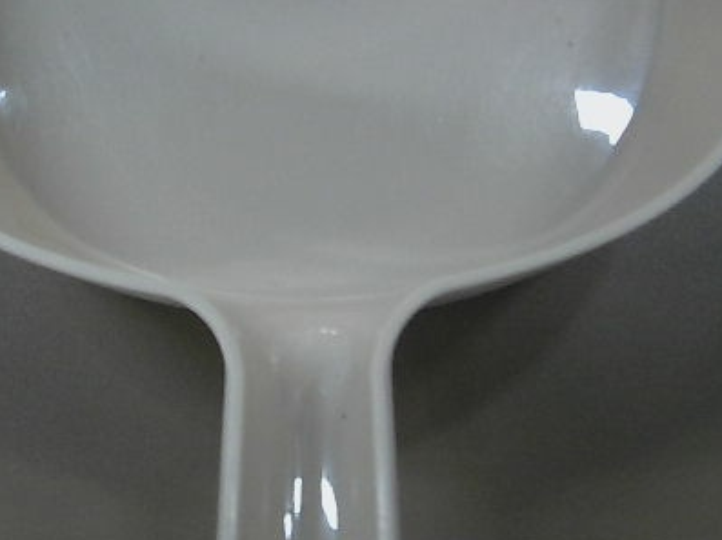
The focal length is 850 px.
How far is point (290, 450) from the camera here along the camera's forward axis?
156 millimetres

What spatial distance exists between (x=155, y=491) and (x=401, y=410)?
2.58 inches

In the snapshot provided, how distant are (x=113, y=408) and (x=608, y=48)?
0.165m

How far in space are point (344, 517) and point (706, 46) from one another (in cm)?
15.0

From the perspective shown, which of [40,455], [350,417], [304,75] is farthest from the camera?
[304,75]

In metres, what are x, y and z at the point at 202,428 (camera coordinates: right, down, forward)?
(-0.040, 0.040, 0.214)

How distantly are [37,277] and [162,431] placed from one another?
54 millimetres

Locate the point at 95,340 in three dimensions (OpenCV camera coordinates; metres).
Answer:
(-0.069, 0.019, 0.219)

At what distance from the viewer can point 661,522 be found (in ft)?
0.696

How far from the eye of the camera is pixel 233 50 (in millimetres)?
236

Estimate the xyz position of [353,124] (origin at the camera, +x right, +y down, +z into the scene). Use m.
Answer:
(-0.002, -0.040, 0.232)

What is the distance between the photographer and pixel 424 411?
0.711 feet

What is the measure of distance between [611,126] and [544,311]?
0.178 ft

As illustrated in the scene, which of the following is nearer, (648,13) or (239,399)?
(239,399)

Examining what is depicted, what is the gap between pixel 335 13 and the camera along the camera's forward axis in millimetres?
239

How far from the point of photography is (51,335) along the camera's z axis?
219 mm

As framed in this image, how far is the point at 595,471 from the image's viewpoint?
214mm

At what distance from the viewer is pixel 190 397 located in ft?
0.708

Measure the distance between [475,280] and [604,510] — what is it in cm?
8.3

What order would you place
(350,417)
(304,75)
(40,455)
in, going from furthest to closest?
(304,75) → (40,455) → (350,417)

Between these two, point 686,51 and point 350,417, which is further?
point 686,51

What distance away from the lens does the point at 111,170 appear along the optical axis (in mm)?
226
